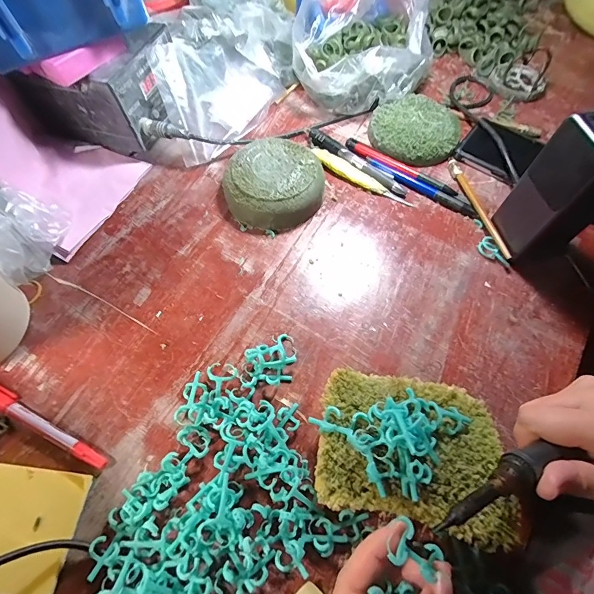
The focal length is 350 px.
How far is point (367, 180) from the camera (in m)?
0.401
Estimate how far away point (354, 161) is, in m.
0.410
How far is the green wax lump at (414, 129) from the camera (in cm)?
43.3
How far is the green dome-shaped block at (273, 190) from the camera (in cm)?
38.0
